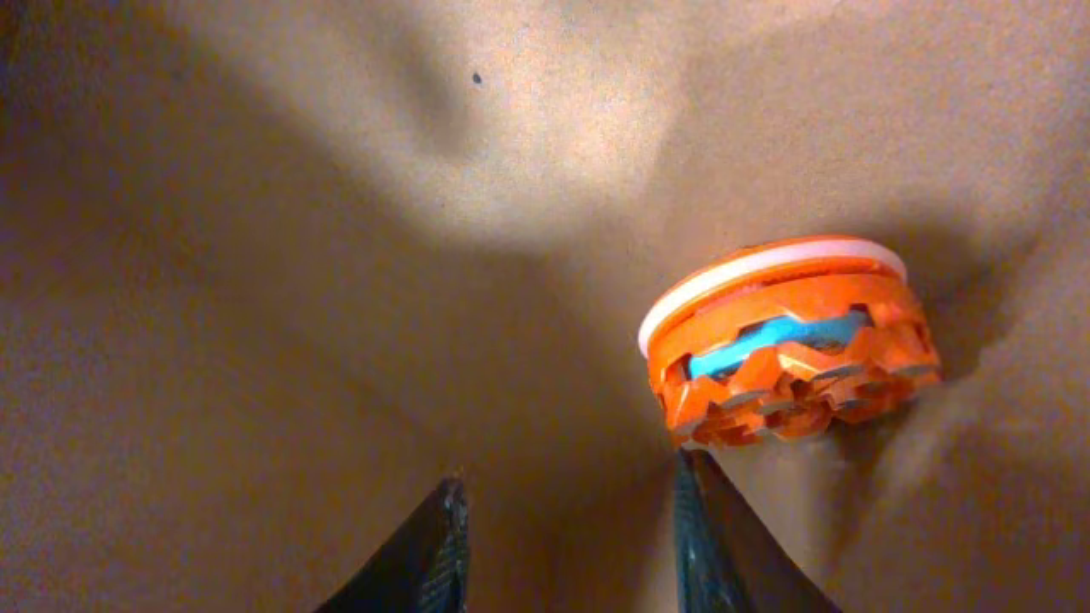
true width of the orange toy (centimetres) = 5.0
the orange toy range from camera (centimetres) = 9.6
